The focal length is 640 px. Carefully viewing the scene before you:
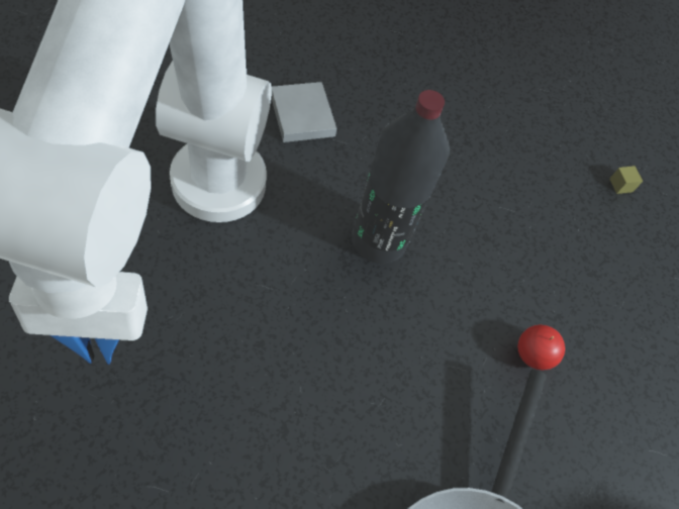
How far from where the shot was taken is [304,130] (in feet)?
3.422

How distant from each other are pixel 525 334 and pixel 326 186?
382 mm

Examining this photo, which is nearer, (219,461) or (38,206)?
(38,206)

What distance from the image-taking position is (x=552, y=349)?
2.857ft

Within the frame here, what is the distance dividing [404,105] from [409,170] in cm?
40.2

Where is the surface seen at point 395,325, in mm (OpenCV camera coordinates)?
(81, 103, 919)

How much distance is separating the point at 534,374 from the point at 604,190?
42.9cm

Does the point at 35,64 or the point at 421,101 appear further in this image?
the point at 421,101

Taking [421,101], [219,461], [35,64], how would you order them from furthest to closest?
[219,461] → [421,101] → [35,64]

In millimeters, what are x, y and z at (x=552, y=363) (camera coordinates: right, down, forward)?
(294, 150, 876)

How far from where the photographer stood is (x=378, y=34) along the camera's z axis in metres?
1.208

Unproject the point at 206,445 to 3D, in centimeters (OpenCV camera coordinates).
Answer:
(-16.7, 24.0, 80.4)

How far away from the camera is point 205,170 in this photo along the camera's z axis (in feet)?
2.946

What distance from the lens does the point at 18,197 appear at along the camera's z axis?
1.442 feet

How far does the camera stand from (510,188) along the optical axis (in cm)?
107.1

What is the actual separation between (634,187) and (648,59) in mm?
361

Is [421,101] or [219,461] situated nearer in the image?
[421,101]

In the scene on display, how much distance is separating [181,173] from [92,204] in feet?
1.725

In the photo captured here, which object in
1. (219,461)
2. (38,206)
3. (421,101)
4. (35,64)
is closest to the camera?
(38,206)

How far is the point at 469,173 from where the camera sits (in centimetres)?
107.5

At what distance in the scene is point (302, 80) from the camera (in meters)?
1.125

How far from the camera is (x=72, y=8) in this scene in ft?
1.533

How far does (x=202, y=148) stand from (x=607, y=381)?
26.11 inches
